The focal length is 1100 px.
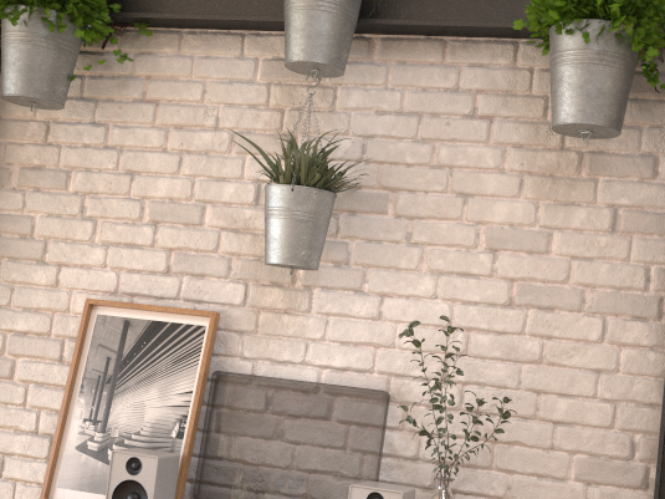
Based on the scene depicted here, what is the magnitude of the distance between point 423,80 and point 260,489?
1.20 m

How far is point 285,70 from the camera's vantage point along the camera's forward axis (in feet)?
10.4

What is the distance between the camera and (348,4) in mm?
2880

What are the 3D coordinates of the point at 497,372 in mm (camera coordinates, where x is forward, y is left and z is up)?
(2846, -432, -321)

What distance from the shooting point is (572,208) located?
2.83 metres

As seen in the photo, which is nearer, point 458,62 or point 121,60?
point 458,62

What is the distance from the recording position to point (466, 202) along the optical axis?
2.93 metres

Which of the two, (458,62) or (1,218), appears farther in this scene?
(1,218)

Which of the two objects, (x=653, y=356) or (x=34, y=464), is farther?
(x=34, y=464)

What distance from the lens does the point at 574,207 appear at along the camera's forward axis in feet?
9.28

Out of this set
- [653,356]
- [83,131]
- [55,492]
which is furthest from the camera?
[83,131]

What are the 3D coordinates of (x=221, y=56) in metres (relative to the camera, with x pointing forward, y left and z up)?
(3.23, 0.32, 0.55)

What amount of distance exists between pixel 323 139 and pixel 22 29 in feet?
2.88

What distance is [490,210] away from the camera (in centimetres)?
290

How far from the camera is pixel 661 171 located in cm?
276

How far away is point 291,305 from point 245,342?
6.7 inches

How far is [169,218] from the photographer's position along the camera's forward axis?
10.6 feet

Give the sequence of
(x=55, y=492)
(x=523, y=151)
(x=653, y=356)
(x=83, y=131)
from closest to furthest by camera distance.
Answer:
(x=653, y=356) → (x=523, y=151) → (x=55, y=492) → (x=83, y=131)

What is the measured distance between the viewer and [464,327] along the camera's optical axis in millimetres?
2892

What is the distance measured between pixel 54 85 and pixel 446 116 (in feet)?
3.61

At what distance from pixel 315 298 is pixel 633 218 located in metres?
0.89

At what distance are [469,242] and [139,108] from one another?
1075mm

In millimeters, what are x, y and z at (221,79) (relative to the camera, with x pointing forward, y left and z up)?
(3221, 315, 489)
